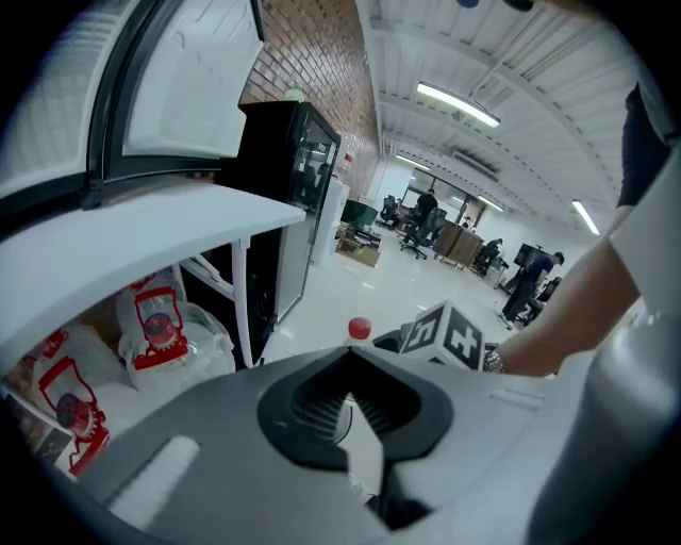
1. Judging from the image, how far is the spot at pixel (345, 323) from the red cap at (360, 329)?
0.94 m
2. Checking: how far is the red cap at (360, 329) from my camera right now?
0.21 m
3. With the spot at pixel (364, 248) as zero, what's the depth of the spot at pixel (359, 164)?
0.78 m
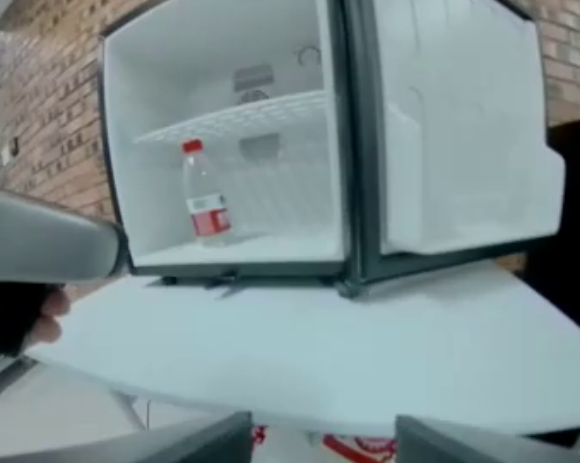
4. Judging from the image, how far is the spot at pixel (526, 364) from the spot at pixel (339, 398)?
0.17 m
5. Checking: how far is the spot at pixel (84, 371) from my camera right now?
0.23 m
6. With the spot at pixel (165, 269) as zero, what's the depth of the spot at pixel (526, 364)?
-0.29 m
